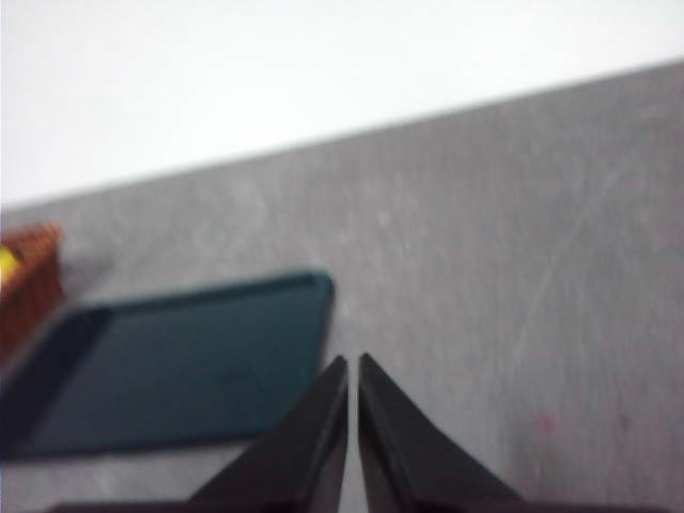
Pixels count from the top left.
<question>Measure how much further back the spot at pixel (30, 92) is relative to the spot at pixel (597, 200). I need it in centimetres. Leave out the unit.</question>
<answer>28.6</answer>
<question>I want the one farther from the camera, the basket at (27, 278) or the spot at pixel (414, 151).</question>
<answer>spot at pixel (414, 151)</answer>
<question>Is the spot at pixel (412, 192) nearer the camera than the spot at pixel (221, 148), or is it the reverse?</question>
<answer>spot at pixel (412, 192)</answer>
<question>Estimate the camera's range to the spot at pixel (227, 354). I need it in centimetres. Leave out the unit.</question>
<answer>36.4</answer>
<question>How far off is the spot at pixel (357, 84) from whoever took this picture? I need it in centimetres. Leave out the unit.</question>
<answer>67.3</answer>
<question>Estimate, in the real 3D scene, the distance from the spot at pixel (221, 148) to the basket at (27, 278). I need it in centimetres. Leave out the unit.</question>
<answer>35.8</answer>
